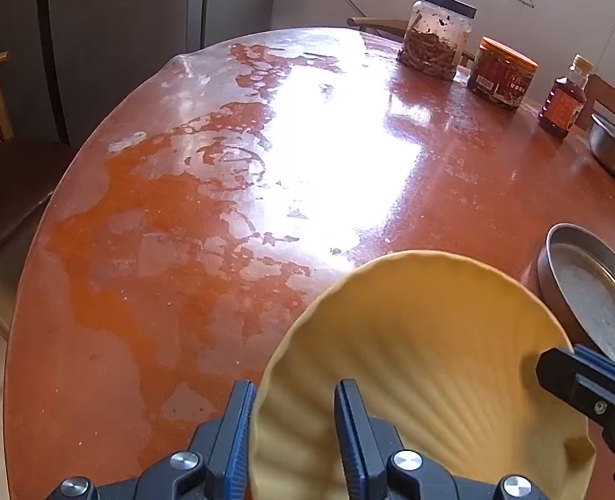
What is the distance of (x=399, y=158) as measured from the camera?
29.0 cm

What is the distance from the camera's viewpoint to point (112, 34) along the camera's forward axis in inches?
28.29

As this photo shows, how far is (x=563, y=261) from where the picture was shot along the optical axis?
0.241 m

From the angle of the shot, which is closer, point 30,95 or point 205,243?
point 205,243

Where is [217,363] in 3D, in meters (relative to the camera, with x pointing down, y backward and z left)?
(0.046, -0.144, 0.037)

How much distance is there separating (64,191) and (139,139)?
7.3 centimetres

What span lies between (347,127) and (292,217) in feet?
0.457

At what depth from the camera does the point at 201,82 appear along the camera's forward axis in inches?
13.24

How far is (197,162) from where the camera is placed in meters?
0.237

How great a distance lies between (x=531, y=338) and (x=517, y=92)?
1.644 feet

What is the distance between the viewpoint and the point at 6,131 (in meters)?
0.763

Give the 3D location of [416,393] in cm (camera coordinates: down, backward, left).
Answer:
(5.6, -13.4, -4.4)

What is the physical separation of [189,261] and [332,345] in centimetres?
9.1

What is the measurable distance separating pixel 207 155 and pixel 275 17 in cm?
128.5

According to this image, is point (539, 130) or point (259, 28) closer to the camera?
point (539, 130)

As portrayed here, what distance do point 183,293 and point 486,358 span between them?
142mm

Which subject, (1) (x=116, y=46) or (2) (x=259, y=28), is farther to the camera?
(2) (x=259, y=28)

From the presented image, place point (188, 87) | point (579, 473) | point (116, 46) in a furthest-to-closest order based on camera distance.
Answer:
point (116, 46) → point (188, 87) → point (579, 473)

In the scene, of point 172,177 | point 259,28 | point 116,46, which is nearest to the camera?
point 172,177

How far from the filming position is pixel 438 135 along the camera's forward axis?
34.4 centimetres

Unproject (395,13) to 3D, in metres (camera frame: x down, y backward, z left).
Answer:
(-0.889, -1.132, -0.325)

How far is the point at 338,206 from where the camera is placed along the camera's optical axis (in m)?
0.229

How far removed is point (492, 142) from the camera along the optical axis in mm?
375
